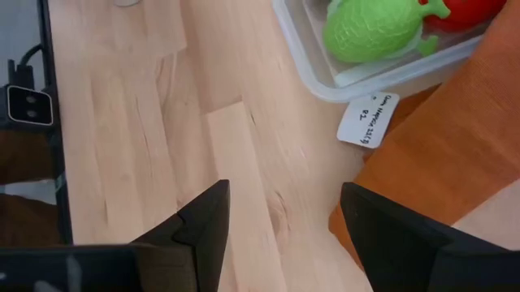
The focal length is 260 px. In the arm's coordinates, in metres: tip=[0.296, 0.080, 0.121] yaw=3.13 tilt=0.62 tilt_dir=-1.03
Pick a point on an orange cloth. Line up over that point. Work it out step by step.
Orange cloth: pixel (439, 146)
Going straight down, the gripper lands at: (321, 192)
Gap right in the image ≈ 0.078 m
Gap up in the image ≈ 0.027 m
Image right, in the arm's axes = (cos(yaw), sin(yaw)) = (cos(3.13), sin(3.13)) = (-1.000, 0.012)
Image up, in the arm's axes = (-sin(yaw), cos(yaw)) = (-0.012, -1.000)
Move = gap right * image right + gap up * image up = 0.078 * (-1.000, 0.012) + 0.027 * (-0.012, -1.000) = (-0.078, -0.026) m
Goal = tip + move = (0.296, 0.080) + (-0.078, -0.026) = (0.218, 0.054) m
Distance to move = sqrt((-0.078)^2 + (-0.026)^2) = 0.082 m
Lined up already (within 0.02 m)? 0.082 >= 0.02, so no
